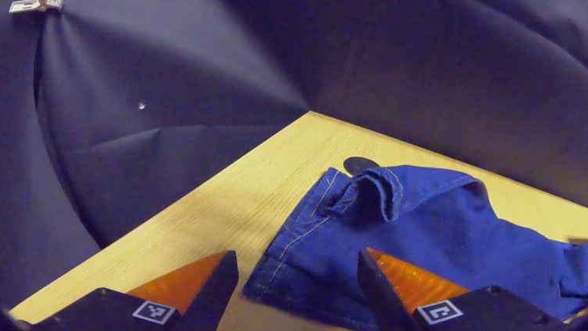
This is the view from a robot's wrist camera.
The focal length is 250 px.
Depth reading at the jeans at 409,230? Answer in inches. Answer in JSON.
Answer: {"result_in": 8.6}
Depth reading at pixel 147,76? Answer in inches. Answer in JSON.
Answer: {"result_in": 13.8}
Depth reading at pixel 313,43? Answer in inches. Answer in JSON.
Answer: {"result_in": 12.2}
Depth reading at pixel 428,286? Answer in inches. Answer in JSON.
Answer: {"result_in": 3.6}
Depth reading at pixel 156,43? Answer in inches. Answer in JSON.
Answer: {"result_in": 12.5}
Depth reading at pixel 467,284? Answer in inches. Answer in JSON.
Answer: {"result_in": 6.7}
Of pixel 292,89 and pixel 440,284, which lies nearer to the camera? Answer in JSON.
Answer: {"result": "pixel 440,284"}
What distance is there between pixel 147,76 and the jeans at 409,230? Answer in inches. Answer in JSON.
Answer: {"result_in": 18.1}
